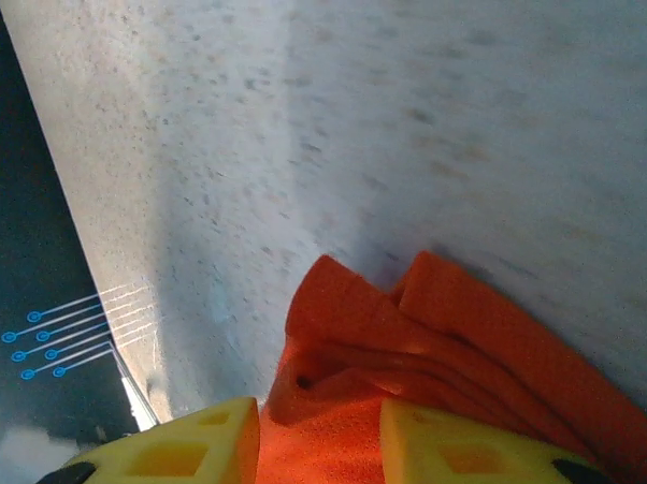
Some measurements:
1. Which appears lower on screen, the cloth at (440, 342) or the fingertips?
the fingertips
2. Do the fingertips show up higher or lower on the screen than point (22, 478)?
higher
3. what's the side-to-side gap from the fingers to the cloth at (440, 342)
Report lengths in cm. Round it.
2 centimetres to the right
